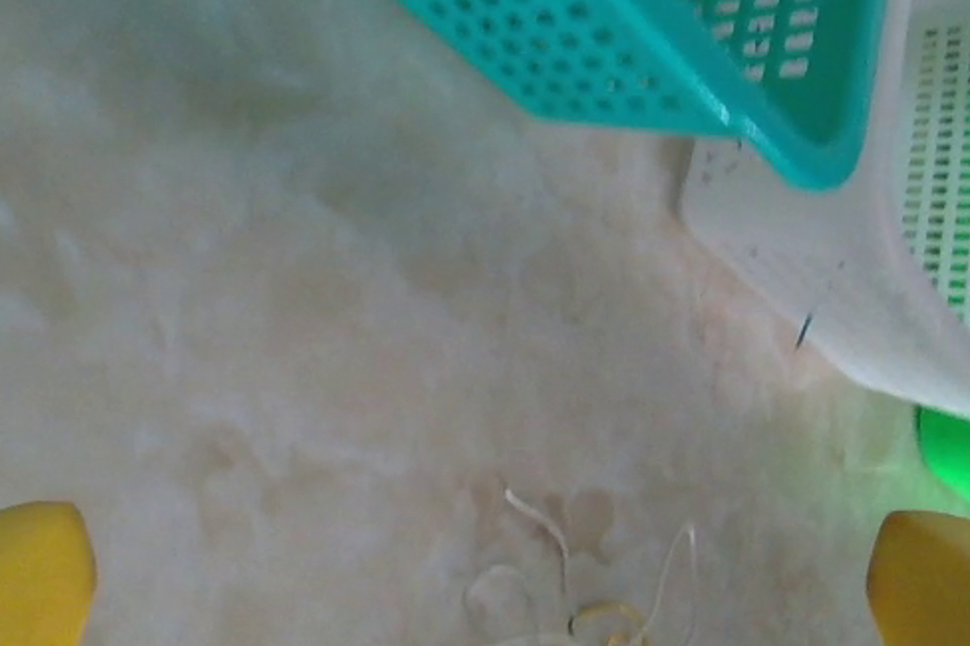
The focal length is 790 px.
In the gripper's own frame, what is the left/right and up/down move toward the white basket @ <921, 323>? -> You'd move 15.1 cm to the right and 6.4 cm down.
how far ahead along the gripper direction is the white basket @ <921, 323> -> 16.1 cm.
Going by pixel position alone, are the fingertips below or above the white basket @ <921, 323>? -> In the picture, the fingertips are below the white basket @ <921, 323>.
